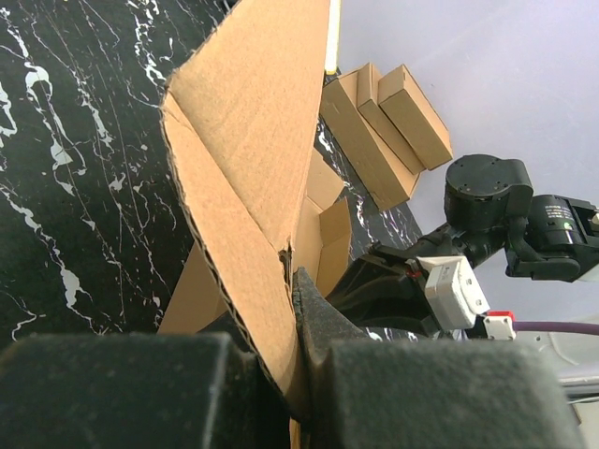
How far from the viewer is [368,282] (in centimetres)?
36.7

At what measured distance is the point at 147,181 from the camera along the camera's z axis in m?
0.352

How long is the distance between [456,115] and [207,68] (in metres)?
0.836

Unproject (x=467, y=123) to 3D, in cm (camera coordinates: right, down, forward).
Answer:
(37.9, -22.6, 78.8)

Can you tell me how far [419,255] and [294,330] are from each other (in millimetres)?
304

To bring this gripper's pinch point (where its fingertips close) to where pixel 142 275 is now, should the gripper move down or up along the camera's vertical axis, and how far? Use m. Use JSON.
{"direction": "down", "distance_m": 0.023}

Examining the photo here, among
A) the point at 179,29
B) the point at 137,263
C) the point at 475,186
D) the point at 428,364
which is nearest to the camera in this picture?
the point at 428,364

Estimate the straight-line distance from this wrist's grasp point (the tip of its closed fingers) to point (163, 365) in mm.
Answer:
118

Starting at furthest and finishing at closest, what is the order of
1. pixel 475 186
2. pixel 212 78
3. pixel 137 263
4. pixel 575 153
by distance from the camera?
pixel 575 153
pixel 475 186
pixel 137 263
pixel 212 78

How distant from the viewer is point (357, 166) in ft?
2.290

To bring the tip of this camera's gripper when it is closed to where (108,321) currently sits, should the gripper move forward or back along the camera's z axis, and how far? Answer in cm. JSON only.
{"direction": "forward", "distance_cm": 13.0}

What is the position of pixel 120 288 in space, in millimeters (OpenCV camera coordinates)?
(-140, 50, 296)

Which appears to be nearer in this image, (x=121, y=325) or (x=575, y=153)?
(x=121, y=325)

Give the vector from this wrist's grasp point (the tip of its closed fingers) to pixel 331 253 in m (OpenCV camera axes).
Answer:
(0.054, 0.017, 0.338)

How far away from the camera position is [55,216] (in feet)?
0.914

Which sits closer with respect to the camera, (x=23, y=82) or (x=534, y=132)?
(x=23, y=82)

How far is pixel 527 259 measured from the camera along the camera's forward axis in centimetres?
35.8

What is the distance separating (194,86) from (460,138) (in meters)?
0.841

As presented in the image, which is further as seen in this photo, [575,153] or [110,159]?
[575,153]

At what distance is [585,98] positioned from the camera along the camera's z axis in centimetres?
67.2

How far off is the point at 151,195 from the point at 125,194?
0.025 metres

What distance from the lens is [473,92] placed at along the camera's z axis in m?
0.767

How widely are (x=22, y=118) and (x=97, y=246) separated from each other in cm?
11.7

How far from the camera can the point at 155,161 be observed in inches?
14.47

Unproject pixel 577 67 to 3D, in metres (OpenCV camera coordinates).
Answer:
(0.525, -0.293, 0.667)

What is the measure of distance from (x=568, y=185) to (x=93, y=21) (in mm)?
841

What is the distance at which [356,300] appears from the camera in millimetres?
370
